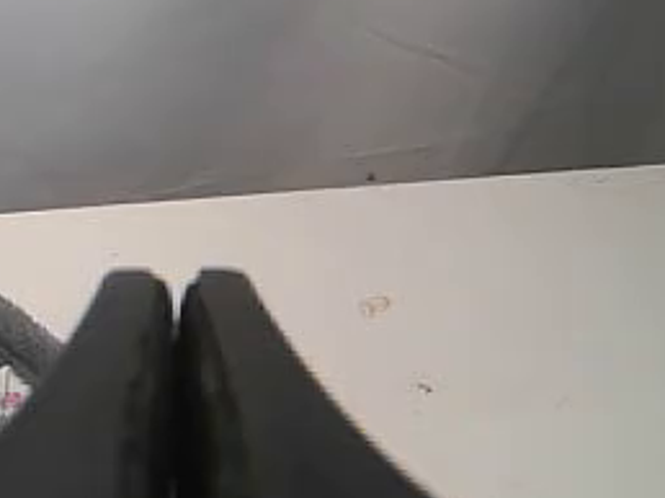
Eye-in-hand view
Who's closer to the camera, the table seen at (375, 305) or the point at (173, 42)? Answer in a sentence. Comparing the table seen at (375, 305) with the point at (173, 42), the nearer to the camera is the table seen at (375, 305).
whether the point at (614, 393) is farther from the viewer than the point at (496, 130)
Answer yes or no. No
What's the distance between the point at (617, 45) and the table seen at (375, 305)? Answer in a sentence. The distance separating the point at (617, 45) and the table seen at (375, 305) is roughly 51.1 cm.
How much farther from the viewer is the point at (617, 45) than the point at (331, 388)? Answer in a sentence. Relative to the point at (331, 388), the point at (617, 45) is further back by 48.9 cm.
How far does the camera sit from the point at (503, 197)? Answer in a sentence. The point at (503, 197) appears at a camera distance of 70.1 cm.
